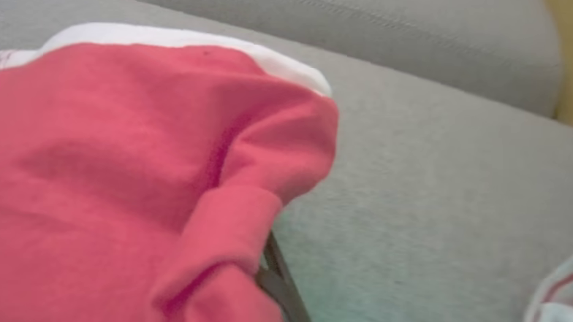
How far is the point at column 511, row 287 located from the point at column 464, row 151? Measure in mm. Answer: 91 millimetres
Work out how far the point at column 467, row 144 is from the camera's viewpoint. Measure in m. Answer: 0.242 metres
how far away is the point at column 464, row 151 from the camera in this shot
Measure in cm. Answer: 23.4 centimetres
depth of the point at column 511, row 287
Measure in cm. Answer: 16.7 centimetres
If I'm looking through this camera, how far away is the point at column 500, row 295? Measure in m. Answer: 0.162 metres
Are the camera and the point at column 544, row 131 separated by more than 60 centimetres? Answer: no
